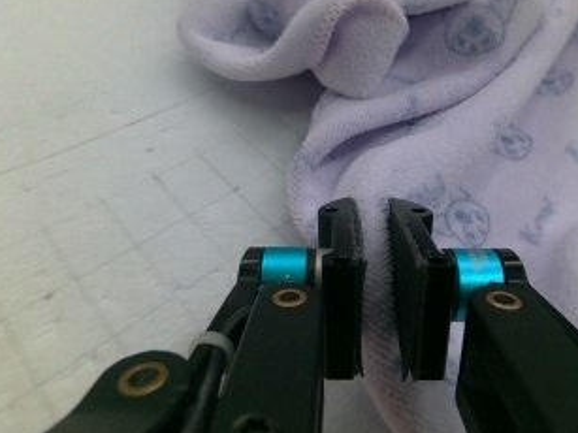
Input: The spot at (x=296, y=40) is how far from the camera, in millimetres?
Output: The depth is 144 mm.
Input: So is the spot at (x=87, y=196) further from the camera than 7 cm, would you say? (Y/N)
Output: Y.
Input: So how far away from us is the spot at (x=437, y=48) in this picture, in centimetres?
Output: I'd say 15.5 cm.
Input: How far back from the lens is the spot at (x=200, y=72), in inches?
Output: About 7.9 in.
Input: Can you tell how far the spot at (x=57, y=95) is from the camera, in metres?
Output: Roughly 0.185 m from the viewpoint.
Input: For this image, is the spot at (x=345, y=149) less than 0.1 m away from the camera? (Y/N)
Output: N.
